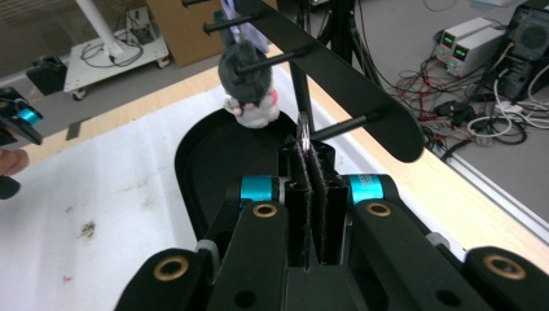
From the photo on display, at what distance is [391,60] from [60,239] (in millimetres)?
1659

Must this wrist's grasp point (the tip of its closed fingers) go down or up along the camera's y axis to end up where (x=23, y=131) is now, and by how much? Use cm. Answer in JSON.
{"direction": "up", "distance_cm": 3.0}

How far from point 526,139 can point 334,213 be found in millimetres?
1377

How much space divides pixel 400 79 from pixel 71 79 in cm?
200.5

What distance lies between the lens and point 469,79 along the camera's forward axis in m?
1.322

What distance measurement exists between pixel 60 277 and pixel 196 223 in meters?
0.161

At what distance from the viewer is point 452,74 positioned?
4.471ft

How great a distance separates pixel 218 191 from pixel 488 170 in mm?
1089

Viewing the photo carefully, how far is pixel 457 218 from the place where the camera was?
0.288 m

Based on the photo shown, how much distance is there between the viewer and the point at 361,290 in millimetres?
73

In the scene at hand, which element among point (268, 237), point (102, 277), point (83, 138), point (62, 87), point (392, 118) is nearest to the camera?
point (268, 237)

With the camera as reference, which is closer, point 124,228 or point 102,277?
point 102,277

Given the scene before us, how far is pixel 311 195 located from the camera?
3.19 inches

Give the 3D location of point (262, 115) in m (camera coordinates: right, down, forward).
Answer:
(-0.014, -0.047, 0.333)

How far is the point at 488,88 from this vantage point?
3.992 feet

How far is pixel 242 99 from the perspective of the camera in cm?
30.5

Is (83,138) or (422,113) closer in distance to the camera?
(83,138)

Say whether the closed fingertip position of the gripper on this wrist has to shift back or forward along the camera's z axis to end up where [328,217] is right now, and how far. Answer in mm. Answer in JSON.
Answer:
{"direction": "back", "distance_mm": 31}

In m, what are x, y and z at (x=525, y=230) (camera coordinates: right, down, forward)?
(0.245, 0.072, 0.272)

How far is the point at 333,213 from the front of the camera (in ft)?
0.266

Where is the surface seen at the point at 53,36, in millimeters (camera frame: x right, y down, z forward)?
(-1660, -898, 2102)

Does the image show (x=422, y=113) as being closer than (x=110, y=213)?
No

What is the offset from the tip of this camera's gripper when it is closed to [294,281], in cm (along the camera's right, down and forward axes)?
(1.0, 10.8, 14.6)

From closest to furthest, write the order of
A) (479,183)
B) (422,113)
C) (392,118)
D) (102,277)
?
1. (392,118)
2. (102,277)
3. (479,183)
4. (422,113)

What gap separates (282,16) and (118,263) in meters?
0.296

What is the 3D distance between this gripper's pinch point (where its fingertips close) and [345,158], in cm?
24.5

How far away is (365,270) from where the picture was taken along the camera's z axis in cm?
7.0
